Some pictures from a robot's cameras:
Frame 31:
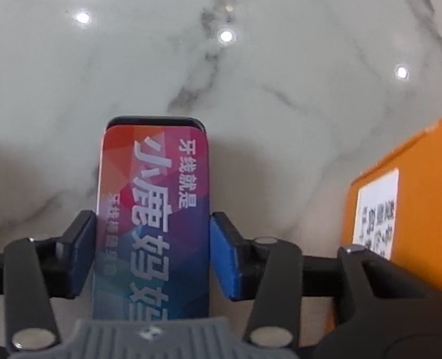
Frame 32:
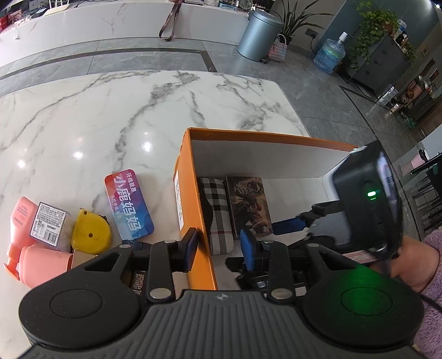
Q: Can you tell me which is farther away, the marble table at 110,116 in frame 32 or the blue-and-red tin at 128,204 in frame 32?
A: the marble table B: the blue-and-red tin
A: A: the marble table
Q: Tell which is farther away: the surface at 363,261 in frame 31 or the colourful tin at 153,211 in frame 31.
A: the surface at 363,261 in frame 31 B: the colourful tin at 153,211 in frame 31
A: B: the colourful tin at 153,211 in frame 31
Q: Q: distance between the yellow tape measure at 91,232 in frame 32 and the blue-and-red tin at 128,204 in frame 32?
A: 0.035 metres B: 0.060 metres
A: B: 0.060 metres
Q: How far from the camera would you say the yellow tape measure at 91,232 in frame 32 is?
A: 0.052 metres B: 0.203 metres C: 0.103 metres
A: B: 0.203 metres
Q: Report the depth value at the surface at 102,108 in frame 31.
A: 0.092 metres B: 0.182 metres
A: B: 0.182 metres
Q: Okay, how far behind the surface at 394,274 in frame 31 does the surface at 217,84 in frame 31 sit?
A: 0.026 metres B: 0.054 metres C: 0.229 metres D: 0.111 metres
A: D: 0.111 metres
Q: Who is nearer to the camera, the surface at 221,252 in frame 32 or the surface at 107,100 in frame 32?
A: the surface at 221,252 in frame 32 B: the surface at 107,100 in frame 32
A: A: the surface at 221,252 in frame 32
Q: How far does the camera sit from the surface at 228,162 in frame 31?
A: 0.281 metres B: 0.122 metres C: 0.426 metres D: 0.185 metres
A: D: 0.185 metres
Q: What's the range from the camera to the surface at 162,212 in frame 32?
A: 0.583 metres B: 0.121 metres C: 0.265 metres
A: C: 0.265 metres
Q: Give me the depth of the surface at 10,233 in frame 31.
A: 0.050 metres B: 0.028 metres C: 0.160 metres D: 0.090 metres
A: C: 0.160 metres
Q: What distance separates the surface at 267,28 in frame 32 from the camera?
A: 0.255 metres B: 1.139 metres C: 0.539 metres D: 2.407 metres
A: B: 1.139 metres
